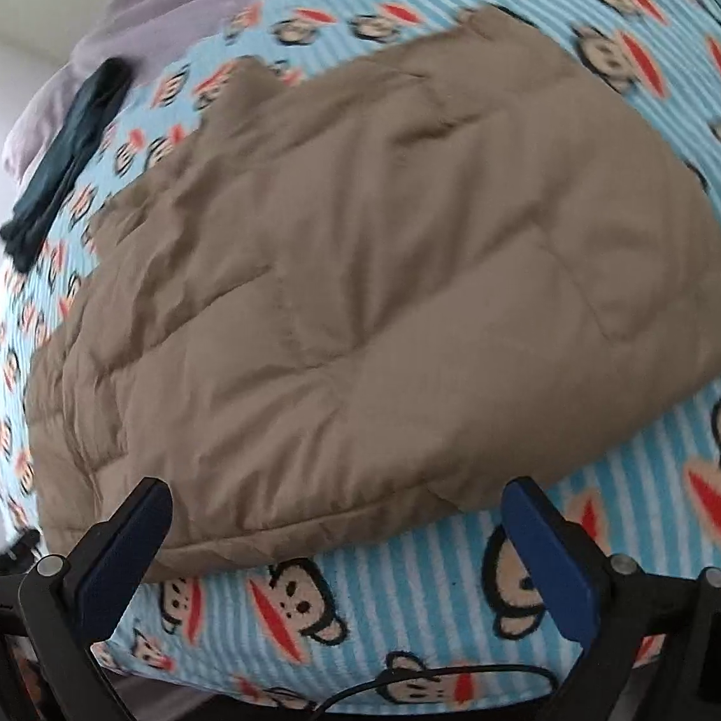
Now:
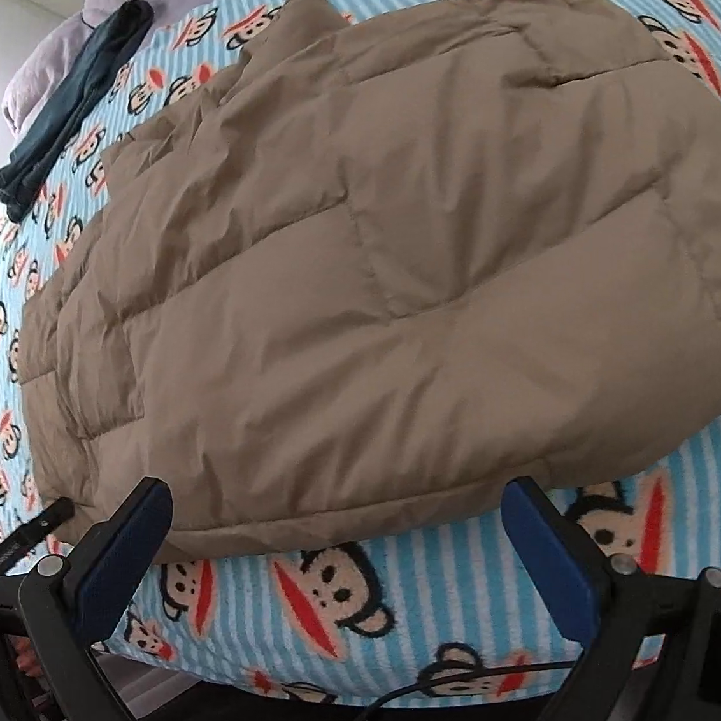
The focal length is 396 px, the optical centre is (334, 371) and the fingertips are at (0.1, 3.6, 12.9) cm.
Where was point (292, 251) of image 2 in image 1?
[231, 315]
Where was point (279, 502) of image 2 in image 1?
[228, 522]
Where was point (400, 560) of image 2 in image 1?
[347, 576]
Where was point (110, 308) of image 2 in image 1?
[99, 363]
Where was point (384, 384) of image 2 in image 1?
[297, 424]
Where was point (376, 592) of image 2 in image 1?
[330, 604]
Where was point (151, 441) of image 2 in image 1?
[134, 473]
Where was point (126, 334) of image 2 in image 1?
[113, 384]
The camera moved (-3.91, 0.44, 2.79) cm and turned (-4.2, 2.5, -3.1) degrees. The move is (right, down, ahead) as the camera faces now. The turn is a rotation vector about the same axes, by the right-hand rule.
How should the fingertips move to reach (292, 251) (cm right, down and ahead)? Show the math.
Same point in image 1: (231, 315)
Lens distortion: small
Corrected for the turn = (231, 315) rotated by (4.2, -2.5, 3.1) degrees = (215, 278)
Shift in x = 215 - 292 = -77 px
Pixels from centre = 215 - 334 = -119 px
Depth = (focal length * move right - pixels from centre * move ahead) / shift = (396 * (-3.91) - (-119) * 2.79) / (-77) = (-1548.36 - (-332.01)) / (-77) = -1216.35 / (-77) = 15.8 cm
Right of the camera = (x - centre x) * depth / focal length = (292 - 334) * 15.8 / 396 = -1.7 cm
Down from the camera = (y - centre y) * depth / focal length = (251 - 371) * 15.8 / 396 = -4.8 cm
From the fingertips = (right, down, depth) - fingertips = (-1.7, -4.8, 15.8) - (0.1, 3.6, 12.9) = (-1.8, -8.4, 2.9) cm
Would the fingertips close on that exact spot? no
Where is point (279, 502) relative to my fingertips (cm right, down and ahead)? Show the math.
Same point in image 1: (228, 522)
Lens distortion: too large to triangulate
Estimated depth: about 14.8 cm
Right of the camera: about -2.1 cm
Down from the camera: about 5.1 cm
From the fingertips = (right, down, depth) - fingertips = (-2.1, 5.1, 14.8) - (0.1, 3.6, 12.9) = (-2.2, 1.5, 1.9) cm
Would the fingertips close on that exact spot? no
